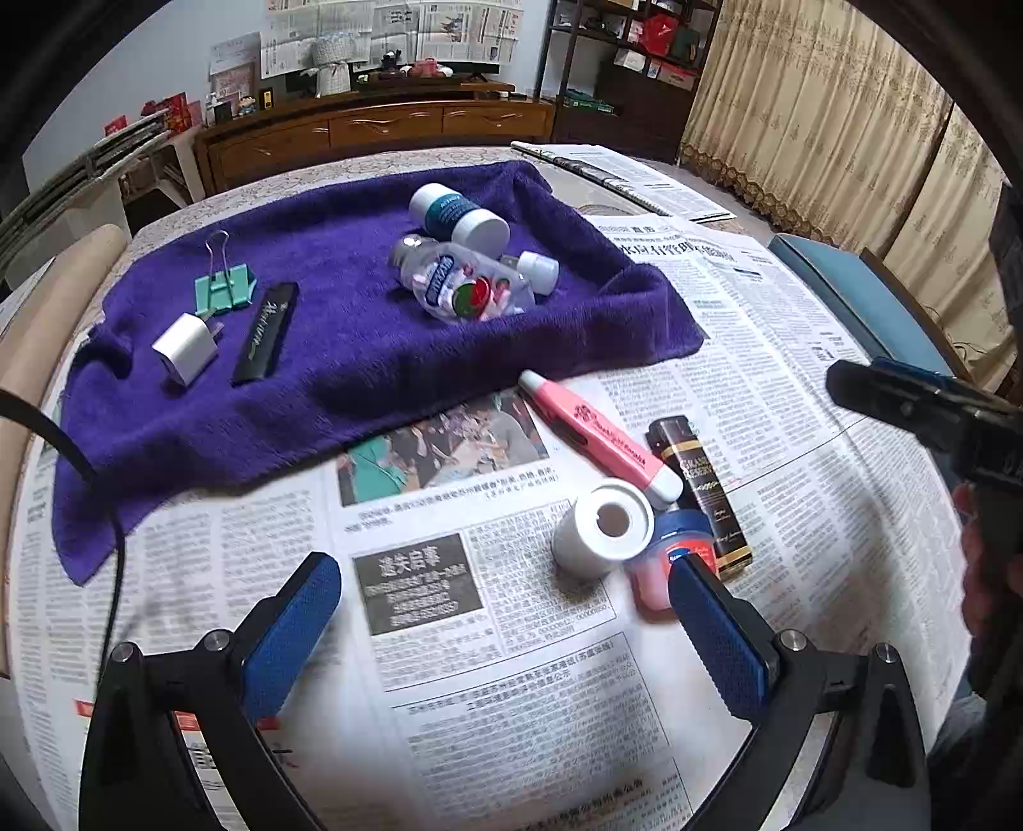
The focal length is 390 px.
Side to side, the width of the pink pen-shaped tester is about 0.7 inches.
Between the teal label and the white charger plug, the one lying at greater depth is the teal label.
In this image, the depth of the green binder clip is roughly 7.3 inches.
